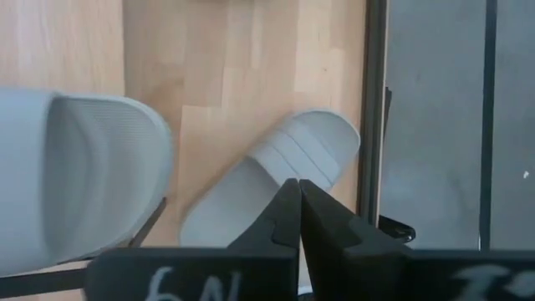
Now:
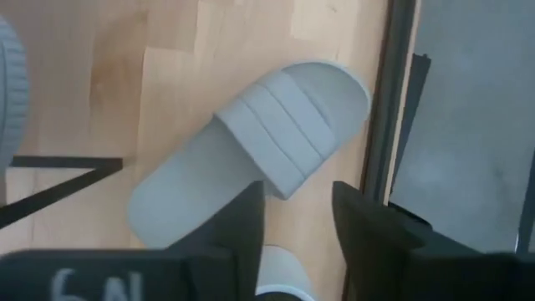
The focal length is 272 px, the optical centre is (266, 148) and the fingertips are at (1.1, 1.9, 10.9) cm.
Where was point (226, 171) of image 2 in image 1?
[257, 199]
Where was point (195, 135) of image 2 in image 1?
[230, 172]
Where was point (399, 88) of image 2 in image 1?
[379, 126]
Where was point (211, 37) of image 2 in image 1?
[234, 94]
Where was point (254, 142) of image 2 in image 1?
[282, 175]
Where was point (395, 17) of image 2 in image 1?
[370, 74]
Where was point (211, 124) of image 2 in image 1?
[243, 163]
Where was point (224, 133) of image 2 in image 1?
[255, 168]
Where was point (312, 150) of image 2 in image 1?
[325, 179]
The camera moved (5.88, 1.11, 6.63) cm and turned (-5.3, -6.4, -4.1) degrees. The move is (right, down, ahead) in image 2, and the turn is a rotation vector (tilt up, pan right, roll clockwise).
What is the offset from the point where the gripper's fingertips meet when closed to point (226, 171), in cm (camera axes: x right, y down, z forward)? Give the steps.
In image 1: (257, 199)
Lens distortion: small
Corrected for the turn = (257, 199) rotated by (5.3, 6.4, 4.1) degrees = (285, 174)
Shift in x = 285 − 226 = 59 px
Pixels from centre = 285 − 266 = 19 px
Depth = (focal length × move right − pixels from centre × move ahead) ÷ shift = (272 × 5.88 − 19 × 6.63) ÷ 59 = (1599.36 − 125.97) ÷ 59 = 1473.39 ÷ 59 = 25.0 cm
Right of the camera = (x − centre x) × depth ÷ focal length = (226 − 266) × 25.0 ÷ 272 = -3.7 cm
Down from the camera = (y − centre y) × depth ÷ focal length = (171 − 148) × 25.0 ÷ 272 = 2.1 cm
Offset = (right, down, depth) − fingertips = (-3.7, 2.1, 25.0) − (1.1, 1.9, 10.9) = (-4.8, 0.2, 14.1) cm
Between the fingers? no
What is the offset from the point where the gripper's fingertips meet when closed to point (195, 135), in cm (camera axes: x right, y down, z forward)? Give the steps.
In image 1: (230, 172)
Lens distortion: small
Corrected for the turn = (230, 172) rotated by (5.3, 6.4, 4.1) degrees = (260, 145)
Shift in x = 260 − 195 = 65 px
Pixels from centre = 260 − 266 = -6 px
Depth = (focal length × move right − pixels from centre × move ahead) ÷ shift = (272 × 5.88 − (-6) × 6.63) ÷ 65 = (1599.36 − (-39.78)) ÷ 65 = 1639.14 ÷ 65 = 25.2 cm
Right of the camera = (x − centre x) × depth ÷ focal length = (195 − 266) × 25.2 ÷ 272 = -6.6 cm
Down from the camera = (y − centre y) × depth ÷ focal length = (135 − 148) × 25.2 ÷ 272 = -1.2 cm
Offset = (right, down, depth) − fingertips = (-6.6, -1.2, 25.2) − (1.1, 1.9, 10.9) = (-7.7, -3.1, 14.3) cm
Between the fingers? no
